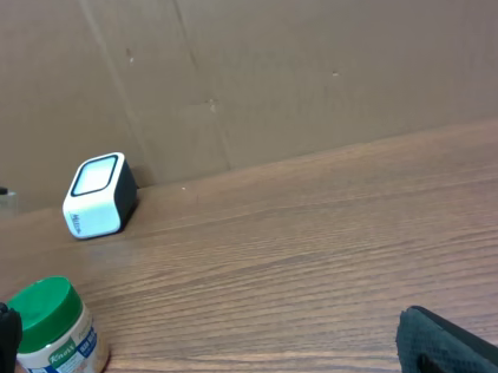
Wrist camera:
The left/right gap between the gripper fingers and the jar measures 4.9 inches to the left.
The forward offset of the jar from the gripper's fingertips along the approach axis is 5.9 inches.
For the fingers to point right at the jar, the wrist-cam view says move down.
